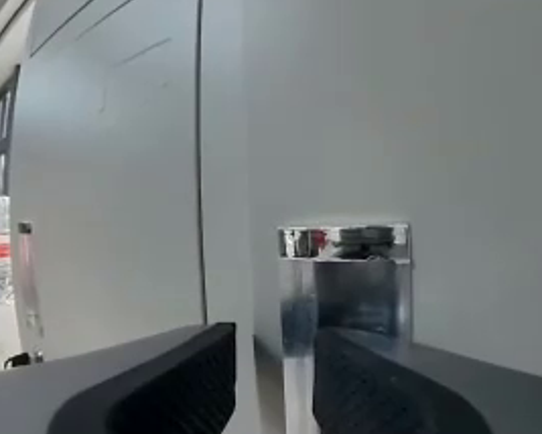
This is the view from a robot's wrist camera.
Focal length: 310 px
How far into the scene is the spot at (141, 220), counting from the camera? No need to be exact. Tell me briefly.
Answer:
Around 0.16 meters.
Camera distance of the spot at (145, 222)? No need to be exact. Tell me briefly.
Answer:
Estimated at 0.15 meters.
Could you work out the distance between the spot at (226, 406) and the spot at (141, 220)? No need to be exact. Tell me briefly.
Answer:
About 0.10 meters, straight-line.
distance camera the spot at (226, 406)
No need to be exact. Answer in a sentence.
Answer:
The spot at (226, 406) sits about 0.11 meters away.
Can you measure the spot at (118, 130) to the spot at (145, 288)? No need to be exact. Tell me briefly.
Answer:
Around 0.09 meters, point to point.
